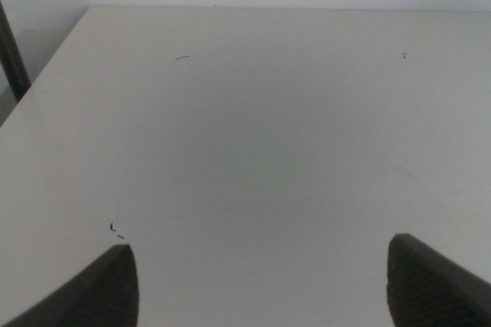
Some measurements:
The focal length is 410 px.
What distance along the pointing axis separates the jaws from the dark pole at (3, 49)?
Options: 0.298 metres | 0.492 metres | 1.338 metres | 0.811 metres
0.298 metres
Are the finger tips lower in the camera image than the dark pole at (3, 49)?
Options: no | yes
yes
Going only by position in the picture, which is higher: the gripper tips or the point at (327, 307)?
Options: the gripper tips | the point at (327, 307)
the gripper tips
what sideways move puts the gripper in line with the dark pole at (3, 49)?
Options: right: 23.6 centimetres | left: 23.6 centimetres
left: 23.6 centimetres
